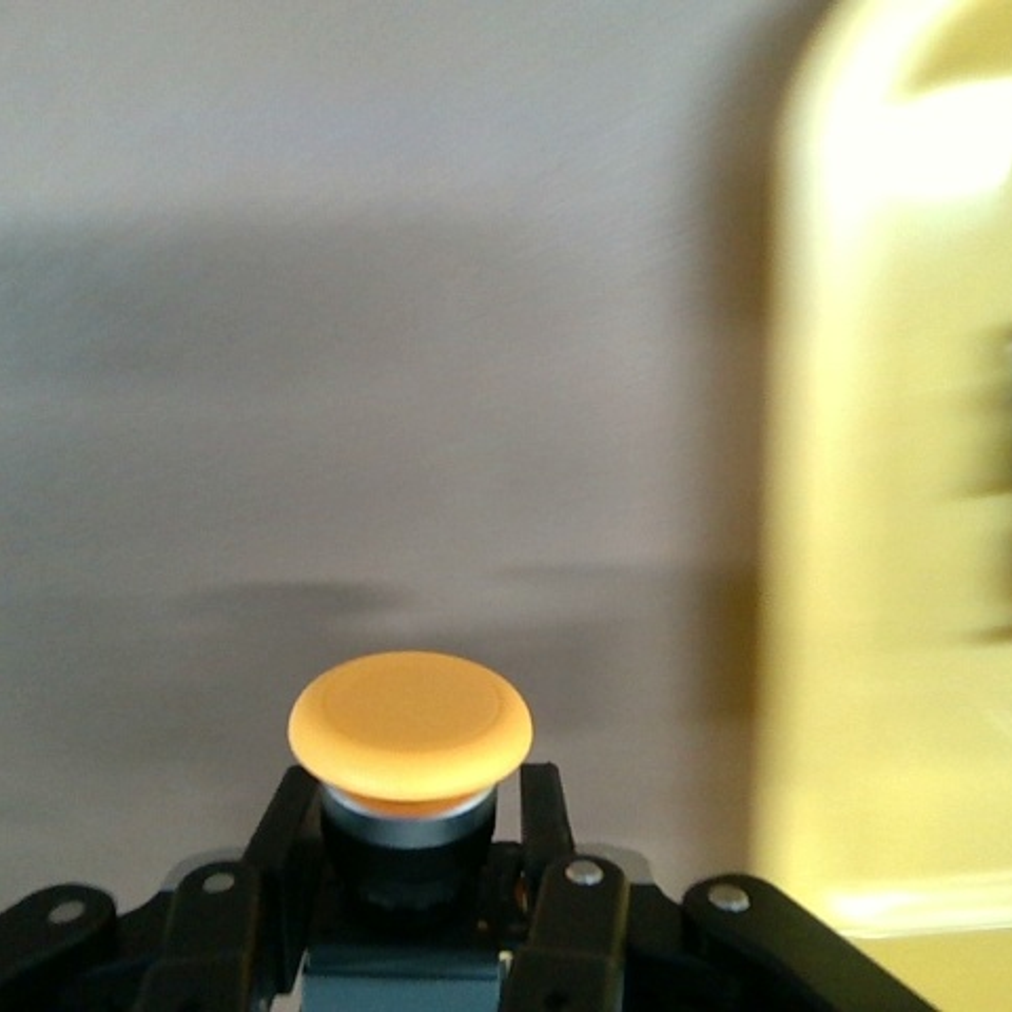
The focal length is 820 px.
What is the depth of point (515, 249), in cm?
16.8
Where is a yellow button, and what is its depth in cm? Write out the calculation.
Location: (412, 726)
Edges: (289, 727), (530, 727)
Apparent size = 530 - 289 = 241 px
True size ≈ 3.8 cm
Depth = focal length * true size / apparent size = 820 * 3.8 / 241 = 12.9 cm
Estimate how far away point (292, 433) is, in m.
0.179
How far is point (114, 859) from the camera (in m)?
0.215
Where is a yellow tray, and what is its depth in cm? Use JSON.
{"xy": [949, 779], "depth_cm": 21.1}
